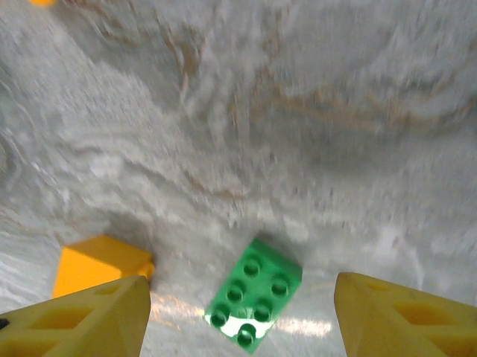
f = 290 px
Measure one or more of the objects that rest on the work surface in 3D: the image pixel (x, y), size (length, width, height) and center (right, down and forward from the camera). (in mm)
green toy brick: [256, 291], [48, 31, 23], [9, 60, 153] mm

